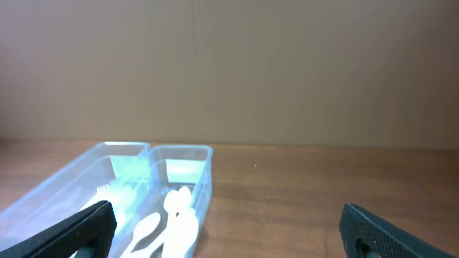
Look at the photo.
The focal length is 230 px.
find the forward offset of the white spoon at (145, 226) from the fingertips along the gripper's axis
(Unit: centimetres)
22.4
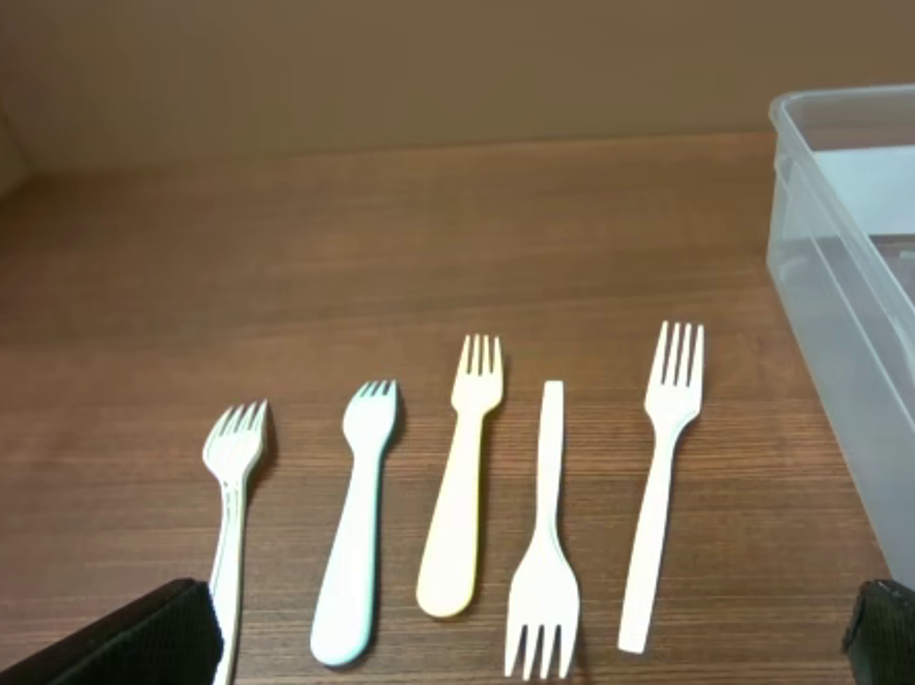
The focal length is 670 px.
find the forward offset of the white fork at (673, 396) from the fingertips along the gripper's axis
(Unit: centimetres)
22.6
